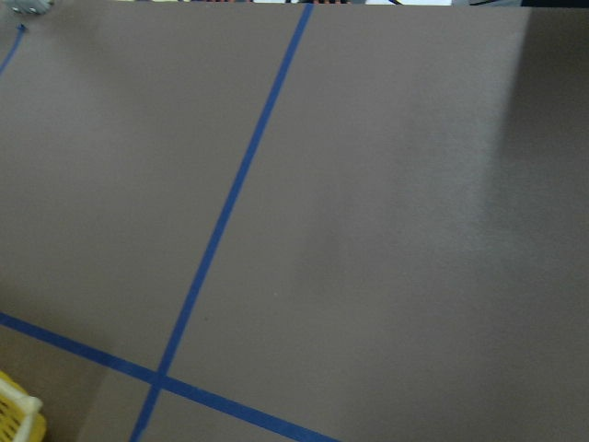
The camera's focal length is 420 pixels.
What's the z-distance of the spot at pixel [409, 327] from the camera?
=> Approximately 309 mm.
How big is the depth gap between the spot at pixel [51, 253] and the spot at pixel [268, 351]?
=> Approximately 87 mm.
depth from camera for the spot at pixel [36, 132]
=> Approximately 484 mm.
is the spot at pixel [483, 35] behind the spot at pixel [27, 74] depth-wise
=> No.
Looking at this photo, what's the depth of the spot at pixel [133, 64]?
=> Approximately 480 mm.
